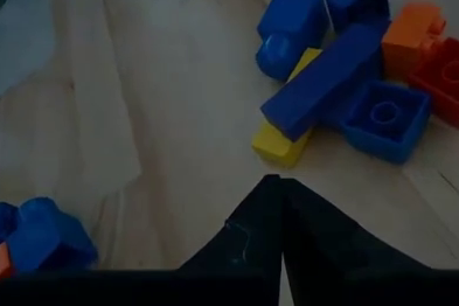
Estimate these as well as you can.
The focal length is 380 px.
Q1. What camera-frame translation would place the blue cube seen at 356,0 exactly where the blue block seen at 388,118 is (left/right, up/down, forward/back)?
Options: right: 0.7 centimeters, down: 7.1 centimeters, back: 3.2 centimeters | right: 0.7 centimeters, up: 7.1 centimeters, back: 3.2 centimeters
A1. right: 0.7 centimeters, down: 7.1 centimeters, back: 3.2 centimeters

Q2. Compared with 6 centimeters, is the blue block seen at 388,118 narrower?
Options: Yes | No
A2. Yes

